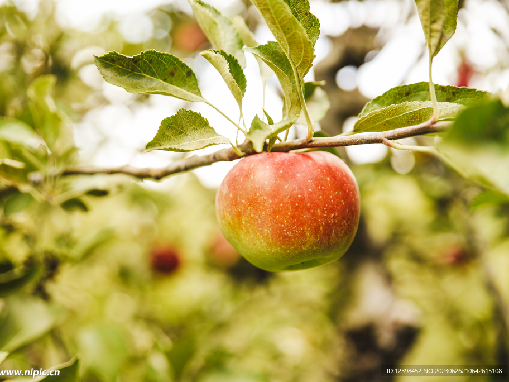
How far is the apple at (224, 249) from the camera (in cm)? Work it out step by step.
Opposite edges: (215, 236), (237, 262)
Real span ≈ 4.8 cm
Apparent span = √((237 - 215)² + (262 - 236)²) = 34 px
Focal length ≈ 1020 px
Depth = focal length × real span / apparent span = 1020 × 4.8 / 34 = 144.0 cm
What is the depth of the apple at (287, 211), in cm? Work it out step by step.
Opposite edges: (216, 211), (359, 211)
Real span ≈ 6.7 cm
Apparent span = 359 - 216 = 143 px
Depth = focal length × real span / apparent span = 1020 × 6.7 / 143 = 47.8 cm
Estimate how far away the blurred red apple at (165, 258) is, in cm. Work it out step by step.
Opposite edges: (150, 260), (180, 260)
Real span ≈ 4.5 cm
Apparent span = 180 - 150 = 30 px
Depth = focal length × real span / apparent span = 1020 × 4.5 / 30 = 153.0 cm
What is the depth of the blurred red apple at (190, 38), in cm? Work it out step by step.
Opposite edges: (174, 45), (198, 25)
Real span ≈ 5.1 cm
Apparent span = √((198 - 174)² + (45 - 25)²) = 31 px
Depth = focal length × real span / apparent span = 1020 × 5.1 / 31 = 167.8 cm
